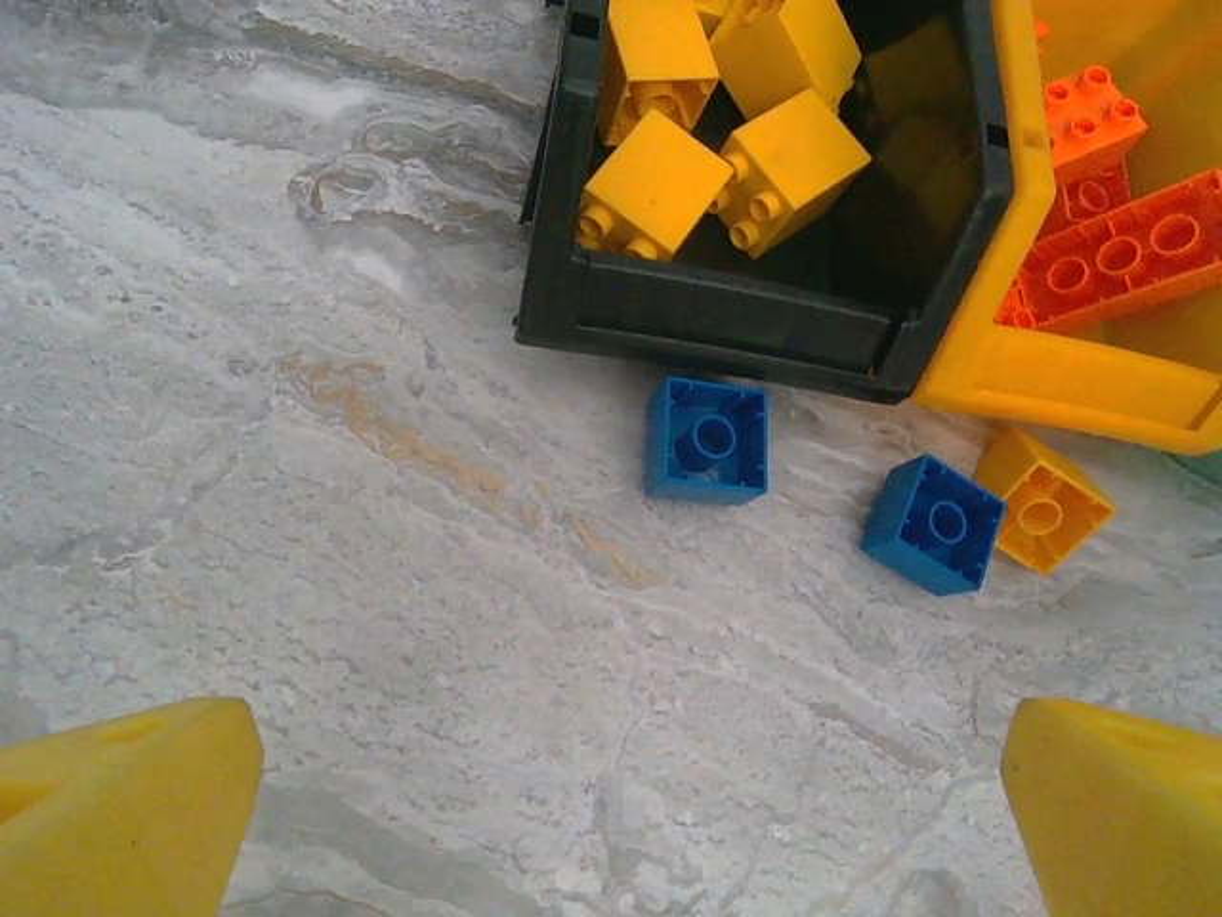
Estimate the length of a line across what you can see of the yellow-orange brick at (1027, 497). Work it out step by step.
True span ≈ 4.3 cm
Endpoints: (981, 451), (1077, 547)
Span in the image = √((1077 − 981)² + (547 − 451)²) = 136 px
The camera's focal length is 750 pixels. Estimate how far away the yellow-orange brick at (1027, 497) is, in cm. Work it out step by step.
Distance = focal length × true span / span in the image = 750 × 4.3 / 136 = 23.7 cm
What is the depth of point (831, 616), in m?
0.233
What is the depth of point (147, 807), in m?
0.074
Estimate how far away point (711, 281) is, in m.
0.200
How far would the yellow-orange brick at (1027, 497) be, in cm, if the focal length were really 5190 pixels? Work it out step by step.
Distance = focal length × true span / span in the image = 5190 × 4.3 / 136 = 164.1 cm
